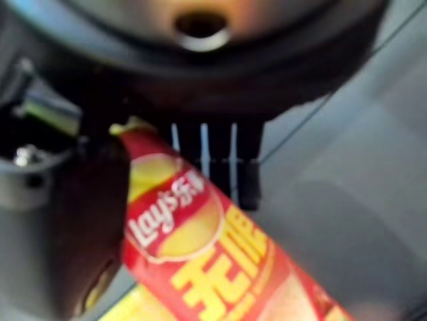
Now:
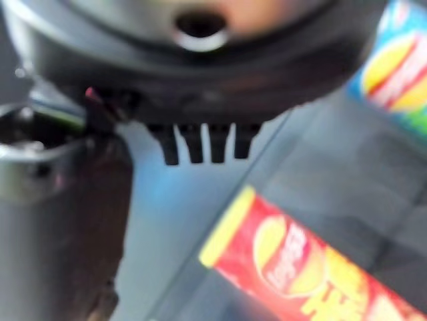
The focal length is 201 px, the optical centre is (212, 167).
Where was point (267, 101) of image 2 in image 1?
on the gripper
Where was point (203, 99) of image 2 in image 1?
on the gripper
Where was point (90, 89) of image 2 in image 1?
on the gripper
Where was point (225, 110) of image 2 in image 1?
on the gripper
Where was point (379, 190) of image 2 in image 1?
out of view
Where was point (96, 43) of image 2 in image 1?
on the gripper
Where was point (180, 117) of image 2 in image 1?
on the gripper
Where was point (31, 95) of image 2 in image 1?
on the gripper
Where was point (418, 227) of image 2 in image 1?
out of view
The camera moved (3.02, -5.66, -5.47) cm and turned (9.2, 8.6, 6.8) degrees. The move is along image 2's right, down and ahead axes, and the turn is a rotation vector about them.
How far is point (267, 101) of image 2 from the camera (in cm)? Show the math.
Match in image 1: it moves with the camera, so can't triangulate
Depth ≈ 6.3 cm
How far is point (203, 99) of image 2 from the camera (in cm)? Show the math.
Match in image 1: it moves with the camera, so can't triangulate
Depth ≈ 6.3 cm
